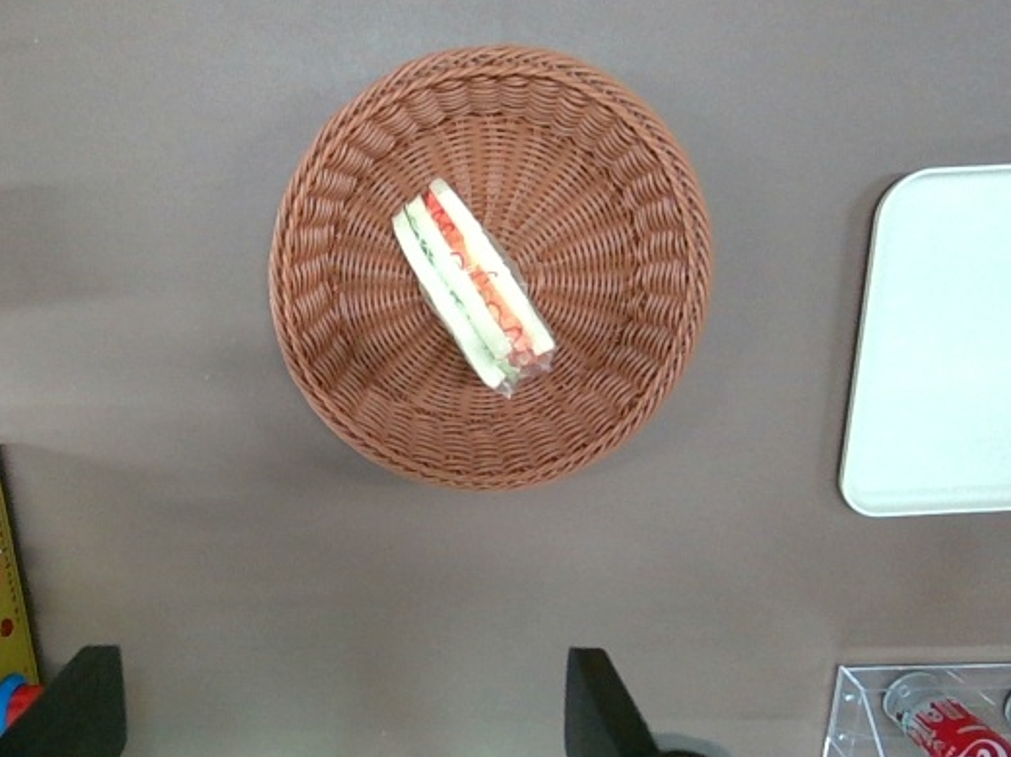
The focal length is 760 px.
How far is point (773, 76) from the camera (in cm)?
51.0
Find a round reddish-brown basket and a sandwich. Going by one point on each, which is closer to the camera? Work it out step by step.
Round reddish-brown basket: pixel (344, 195), depth ≈ 51.5 cm
Sandwich: pixel (474, 292), depth ≈ 45.8 cm
Depths: 45.8 < 51.5
Closer: sandwich
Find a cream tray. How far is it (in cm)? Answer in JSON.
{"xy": [947, 330], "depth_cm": 56.2}
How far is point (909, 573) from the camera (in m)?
0.625
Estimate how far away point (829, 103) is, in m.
0.515
